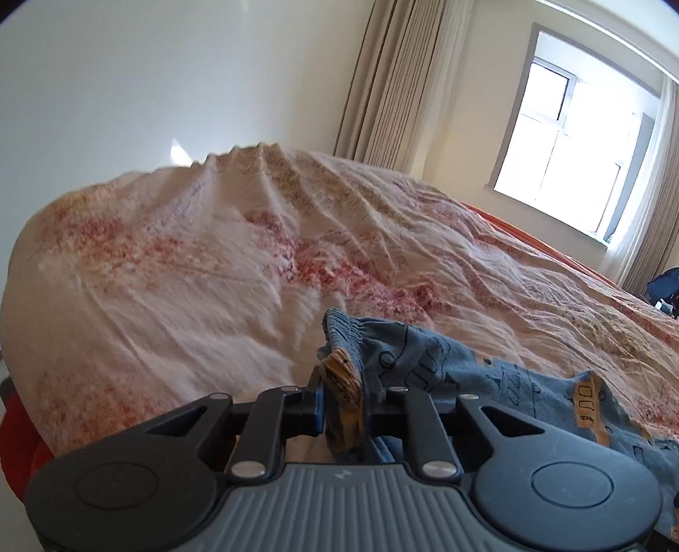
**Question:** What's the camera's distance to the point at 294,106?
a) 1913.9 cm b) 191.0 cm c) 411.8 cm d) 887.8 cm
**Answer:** b)

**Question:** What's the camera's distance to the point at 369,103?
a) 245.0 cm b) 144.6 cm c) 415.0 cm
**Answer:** a)

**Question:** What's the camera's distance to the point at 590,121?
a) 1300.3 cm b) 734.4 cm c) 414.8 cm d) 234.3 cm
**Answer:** d)

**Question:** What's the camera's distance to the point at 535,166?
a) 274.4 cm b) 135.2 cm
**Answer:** a)

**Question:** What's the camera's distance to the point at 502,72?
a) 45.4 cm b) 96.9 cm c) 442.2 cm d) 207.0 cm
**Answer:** d)

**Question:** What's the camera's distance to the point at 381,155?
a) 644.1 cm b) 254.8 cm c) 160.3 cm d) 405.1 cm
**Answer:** b)

